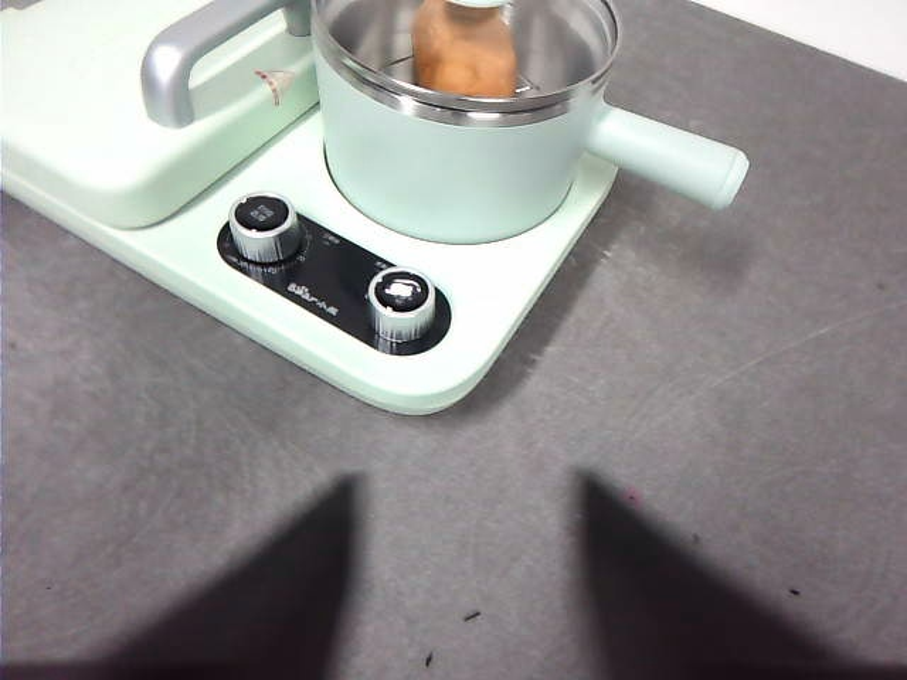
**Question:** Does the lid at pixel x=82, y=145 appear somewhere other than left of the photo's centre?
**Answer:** No.

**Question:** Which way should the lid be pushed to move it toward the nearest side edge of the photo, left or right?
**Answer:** Left.

